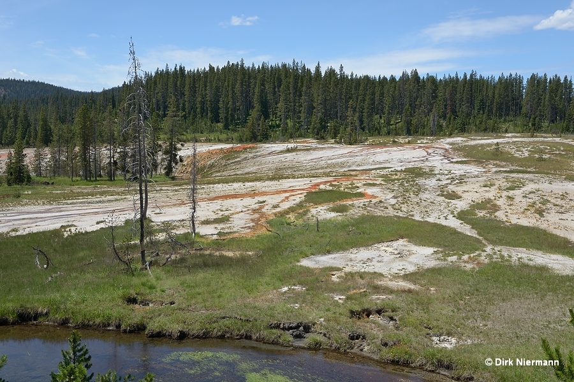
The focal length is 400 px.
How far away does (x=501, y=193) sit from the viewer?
42219mm

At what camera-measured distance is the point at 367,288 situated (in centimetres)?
1984

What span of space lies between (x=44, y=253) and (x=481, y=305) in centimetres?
2545

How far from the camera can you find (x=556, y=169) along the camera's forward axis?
187ft

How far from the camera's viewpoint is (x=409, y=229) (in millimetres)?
30812

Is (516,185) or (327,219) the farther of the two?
(516,185)

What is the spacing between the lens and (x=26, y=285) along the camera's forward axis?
66.5 feet

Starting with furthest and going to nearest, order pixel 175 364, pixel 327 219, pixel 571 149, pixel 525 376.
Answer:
pixel 571 149, pixel 327 219, pixel 175 364, pixel 525 376

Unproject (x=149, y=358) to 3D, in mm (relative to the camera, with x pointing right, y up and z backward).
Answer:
(-4989, -6077, -14609)

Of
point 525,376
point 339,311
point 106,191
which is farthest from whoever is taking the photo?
point 106,191

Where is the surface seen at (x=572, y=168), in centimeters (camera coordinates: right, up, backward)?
(4093, 325, -5772)

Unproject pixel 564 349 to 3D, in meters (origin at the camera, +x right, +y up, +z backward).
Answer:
(8.78, -5.04, -12.75)

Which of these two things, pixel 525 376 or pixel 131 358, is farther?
pixel 131 358

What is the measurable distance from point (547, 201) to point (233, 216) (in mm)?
30313

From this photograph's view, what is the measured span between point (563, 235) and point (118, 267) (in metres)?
31.6

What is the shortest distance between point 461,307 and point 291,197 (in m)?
26.9

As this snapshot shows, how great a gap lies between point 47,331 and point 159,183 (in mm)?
50872

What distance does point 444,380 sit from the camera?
1313 cm

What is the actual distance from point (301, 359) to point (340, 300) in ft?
15.1

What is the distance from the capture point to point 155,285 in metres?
20.3

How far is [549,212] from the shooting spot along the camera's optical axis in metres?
36.3

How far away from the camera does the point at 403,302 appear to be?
17.9 metres

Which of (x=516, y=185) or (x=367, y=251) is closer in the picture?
(x=367, y=251)
